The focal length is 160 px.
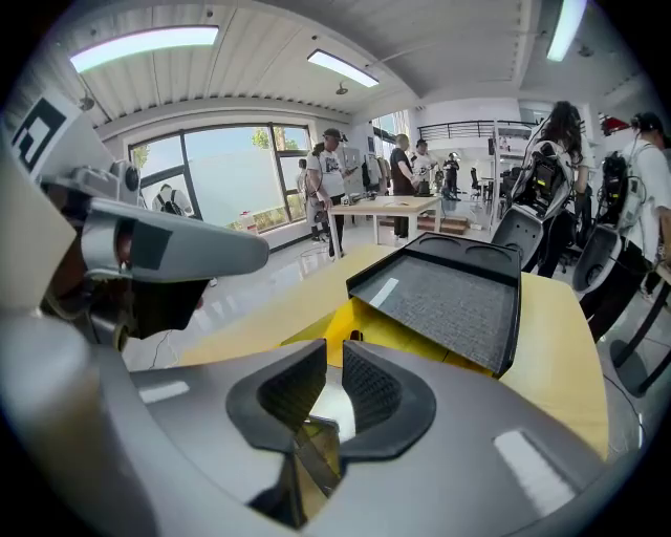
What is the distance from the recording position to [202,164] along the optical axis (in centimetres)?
373.4

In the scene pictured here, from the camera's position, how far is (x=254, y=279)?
4248 mm

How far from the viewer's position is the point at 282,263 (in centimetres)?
488.9

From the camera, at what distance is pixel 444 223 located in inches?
187.38

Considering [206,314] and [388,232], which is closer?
[206,314]

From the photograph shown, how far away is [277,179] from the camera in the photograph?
563.5cm

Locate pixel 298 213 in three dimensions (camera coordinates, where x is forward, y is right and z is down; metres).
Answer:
(6.580, -1.595, -2.165)

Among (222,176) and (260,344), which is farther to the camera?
(222,176)

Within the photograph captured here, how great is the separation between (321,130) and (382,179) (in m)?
3.925

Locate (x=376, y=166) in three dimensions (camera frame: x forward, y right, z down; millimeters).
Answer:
(7378, 2139, -5053)

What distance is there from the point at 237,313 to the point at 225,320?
0.292m

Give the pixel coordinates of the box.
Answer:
[447,300]

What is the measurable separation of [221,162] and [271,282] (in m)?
4.430

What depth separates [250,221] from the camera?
505.8 centimetres

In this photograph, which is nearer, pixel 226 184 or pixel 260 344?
pixel 260 344

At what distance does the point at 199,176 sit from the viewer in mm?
3783

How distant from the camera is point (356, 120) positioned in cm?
614.6

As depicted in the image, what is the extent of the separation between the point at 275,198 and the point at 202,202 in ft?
8.609
